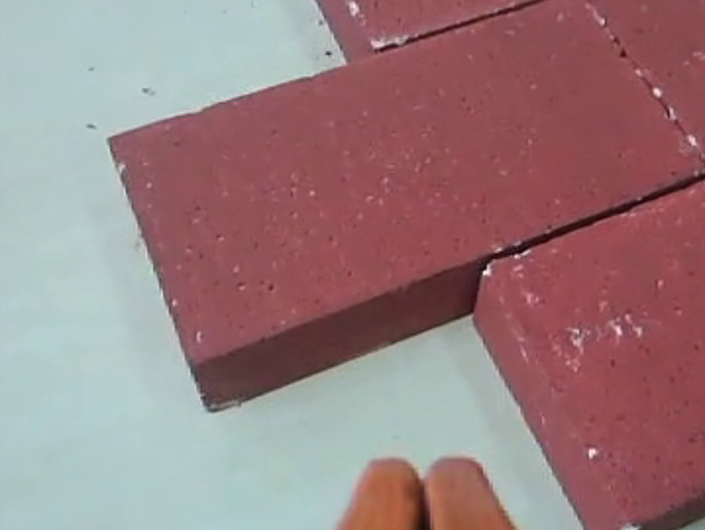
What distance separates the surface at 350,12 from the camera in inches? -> ~18.7 in
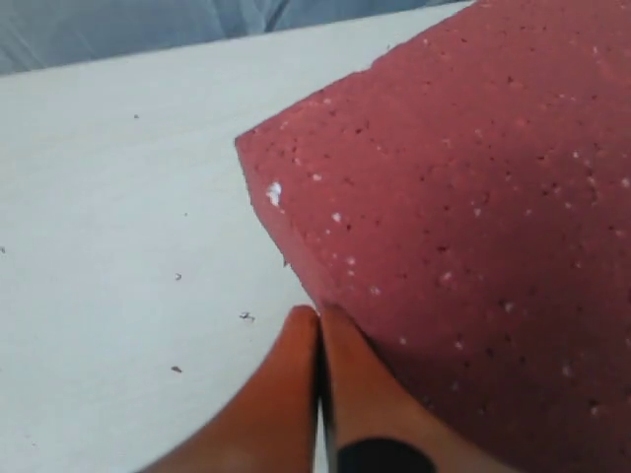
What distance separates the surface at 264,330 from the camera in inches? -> ~8.2 in
